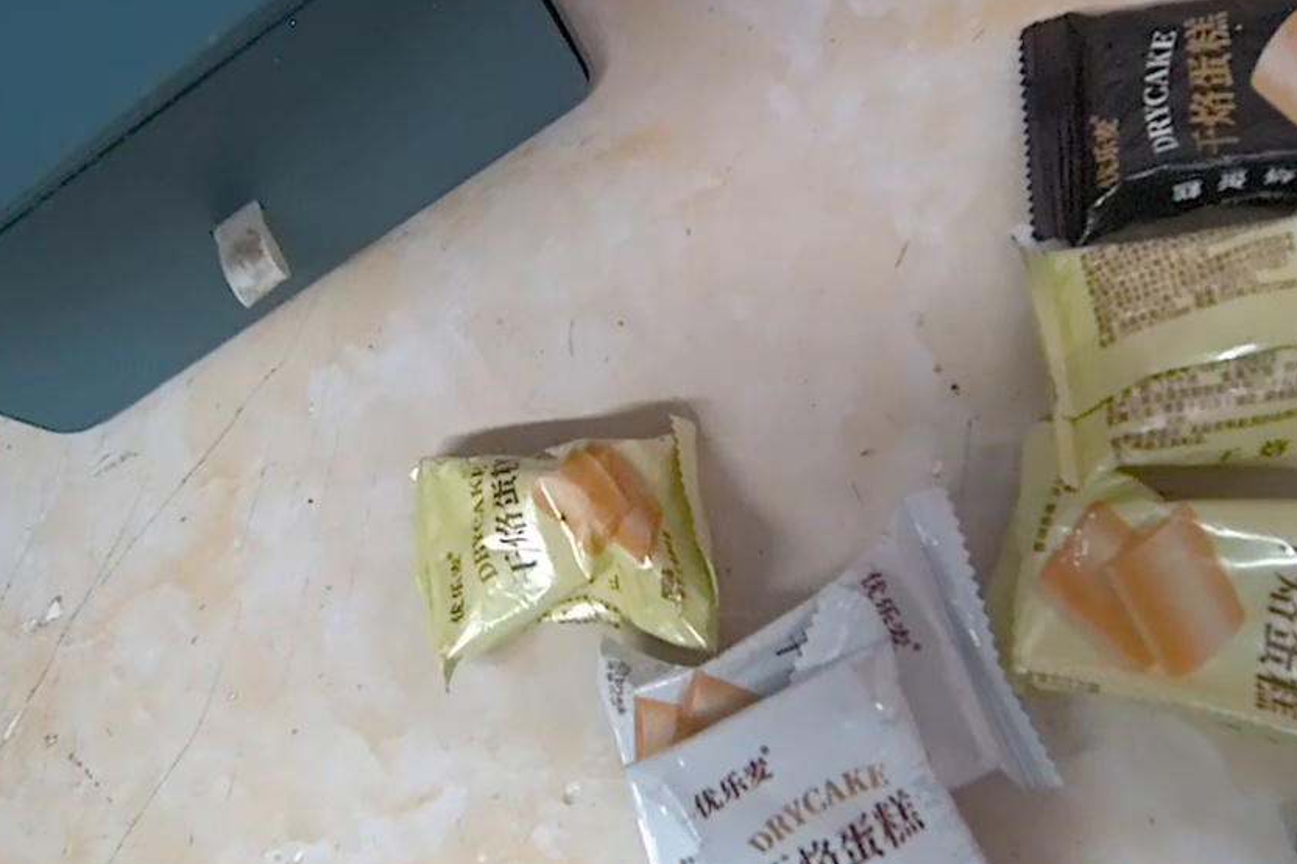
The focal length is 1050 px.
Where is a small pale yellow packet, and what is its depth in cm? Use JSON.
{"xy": [563, 532], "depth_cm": 23.0}
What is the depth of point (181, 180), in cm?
23.7
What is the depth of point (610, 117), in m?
0.28
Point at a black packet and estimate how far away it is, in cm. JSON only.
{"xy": [1155, 136], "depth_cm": 21.1}
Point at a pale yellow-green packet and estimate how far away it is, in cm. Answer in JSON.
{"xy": [1238, 345], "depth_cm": 18.6}
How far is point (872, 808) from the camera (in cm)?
19.1
